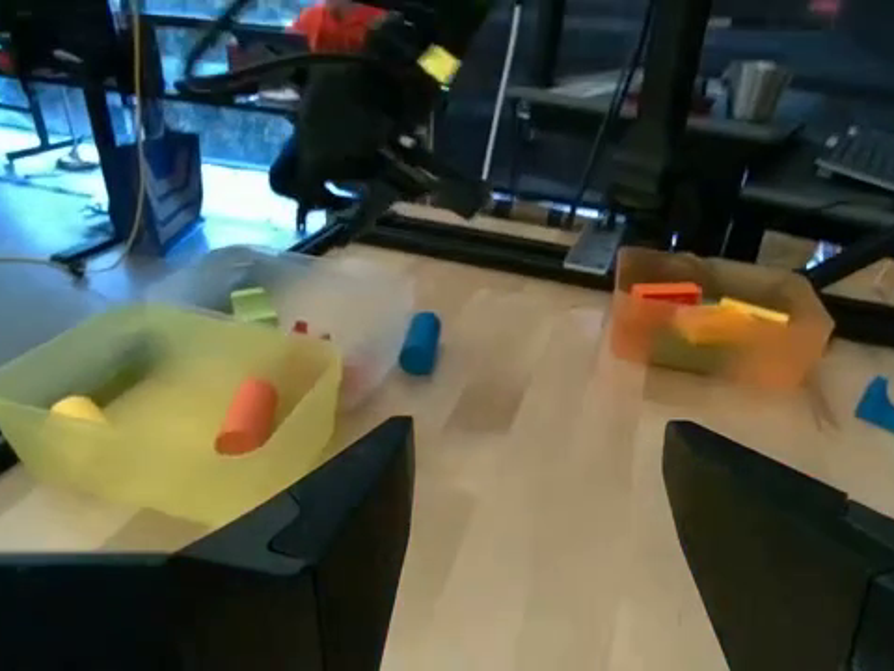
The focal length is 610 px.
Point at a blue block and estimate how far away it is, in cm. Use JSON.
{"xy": [419, 347], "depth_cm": 49.9}
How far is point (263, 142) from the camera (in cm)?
338.6
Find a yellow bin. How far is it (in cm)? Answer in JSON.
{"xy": [155, 360], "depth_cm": 45.8}
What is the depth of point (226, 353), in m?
0.440
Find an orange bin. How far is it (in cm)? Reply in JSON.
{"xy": [772, 355], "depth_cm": 52.4}
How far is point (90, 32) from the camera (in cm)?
197.2
